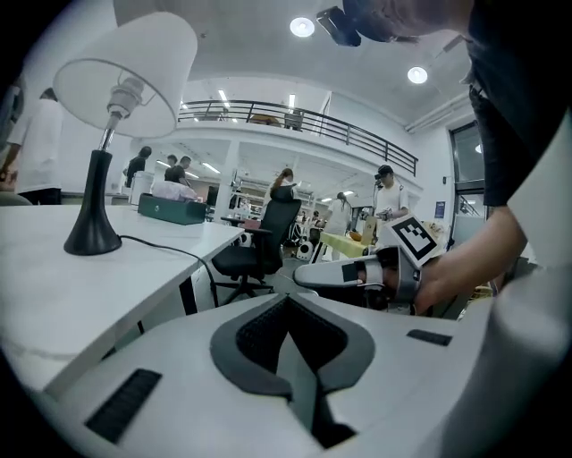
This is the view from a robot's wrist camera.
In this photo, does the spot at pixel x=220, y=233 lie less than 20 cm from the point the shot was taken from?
No.
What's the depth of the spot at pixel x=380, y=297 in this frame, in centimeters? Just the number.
13.7
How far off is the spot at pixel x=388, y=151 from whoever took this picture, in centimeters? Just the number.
309.9
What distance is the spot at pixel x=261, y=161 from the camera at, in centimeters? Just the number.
404.4
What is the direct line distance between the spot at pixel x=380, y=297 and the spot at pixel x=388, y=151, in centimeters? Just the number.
476.6
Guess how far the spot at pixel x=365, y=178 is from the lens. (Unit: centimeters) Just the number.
337.3
